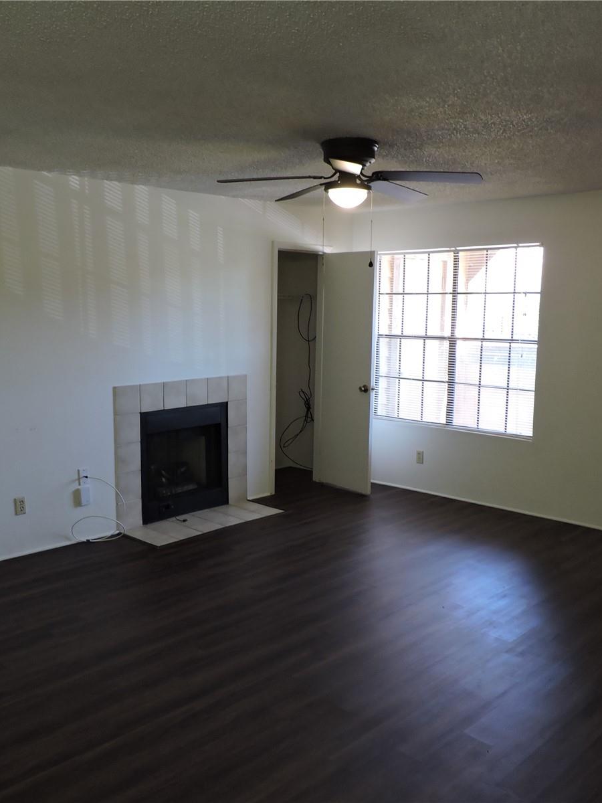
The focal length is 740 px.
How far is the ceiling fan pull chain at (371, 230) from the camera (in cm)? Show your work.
Opposite edges: (371, 200), (371, 267)
Real size ~ 33.9 cm
Apparent size = 267 - 200 = 67 px
Depth = focal length * real size / apparent size = 740 * 33.9 / 67 = 374.4 cm
